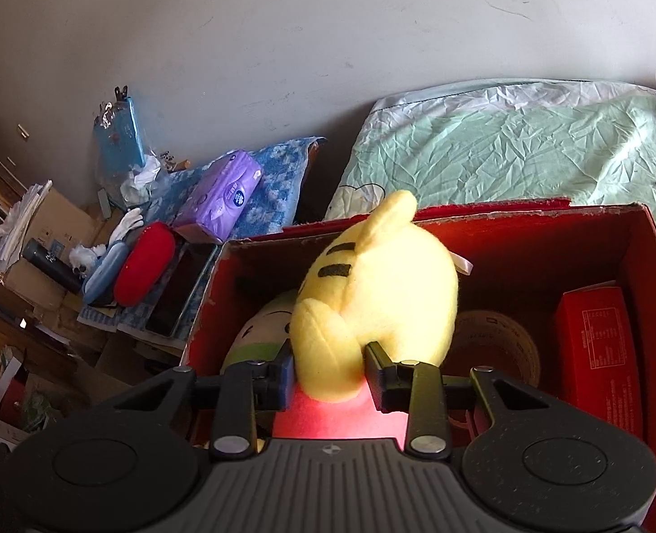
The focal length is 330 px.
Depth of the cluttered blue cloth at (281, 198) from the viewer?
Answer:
Roughly 49 centimetres.
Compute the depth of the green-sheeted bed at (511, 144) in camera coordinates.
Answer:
Estimated at 35 centimetres.
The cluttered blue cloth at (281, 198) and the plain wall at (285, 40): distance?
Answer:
Around 28 centimetres, point to point.
